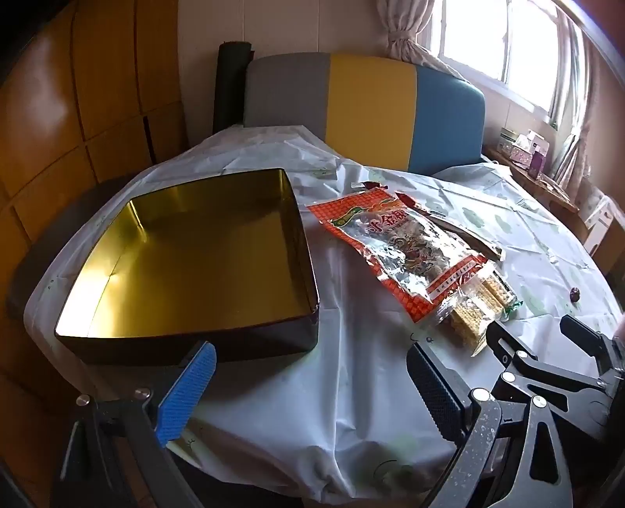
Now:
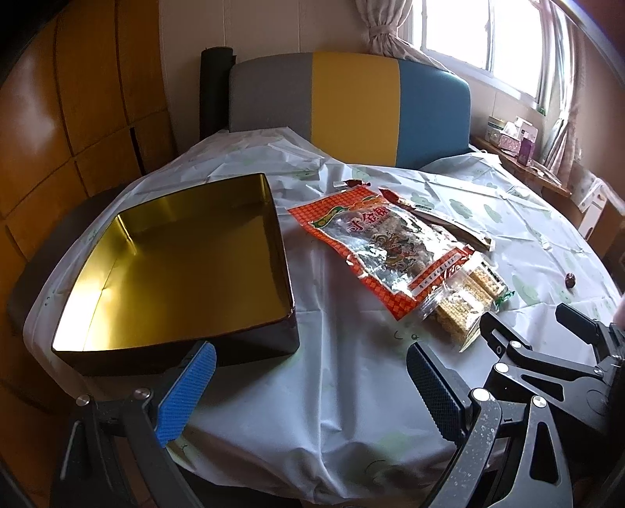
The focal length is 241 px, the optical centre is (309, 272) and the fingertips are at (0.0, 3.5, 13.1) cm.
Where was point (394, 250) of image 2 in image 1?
[412, 253]
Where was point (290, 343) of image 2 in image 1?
[308, 340]
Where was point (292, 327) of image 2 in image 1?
[313, 324]
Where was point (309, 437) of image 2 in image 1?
[324, 435]
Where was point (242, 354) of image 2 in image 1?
[256, 350]
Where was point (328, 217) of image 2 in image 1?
[347, 217]
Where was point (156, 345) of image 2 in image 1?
[165, 336]
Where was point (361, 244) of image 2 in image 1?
[380, 245]
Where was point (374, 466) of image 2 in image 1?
[384, 466]
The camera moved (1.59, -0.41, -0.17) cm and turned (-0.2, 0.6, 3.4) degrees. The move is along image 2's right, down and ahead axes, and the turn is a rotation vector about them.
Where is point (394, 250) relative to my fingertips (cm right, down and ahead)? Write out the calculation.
In image 1: (412, 253)
Lens distortion: too large to triangulate
Depth by eye ~ 25.2 cm
Right of the camera ~ 9.3 cm
Down from the camera ~ -2.4 cm
Offset = (right, down, depth) - fingertips = (9.3, -2.4, 25.2) - (0.0, 3.5, 13.1) = (9.3, -5.9, 12.1) cm
Between the fingers? no
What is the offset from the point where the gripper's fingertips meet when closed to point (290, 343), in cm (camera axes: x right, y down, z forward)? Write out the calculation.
In image 1: (308, 340)
Lens distortion: too large to triangulate
Depth by eye ~ 18.5 cm
Right of the camera ~ -1.6 cm
Down from the camera ~ 5.6 cm
Offset = (right, down, depth) - fingertips = (-1.6, 5.6, 18.5) - (0.0, 3.5, 13.1) = (-1.6, 2.1, 5.4) cm
Between the fingers? no
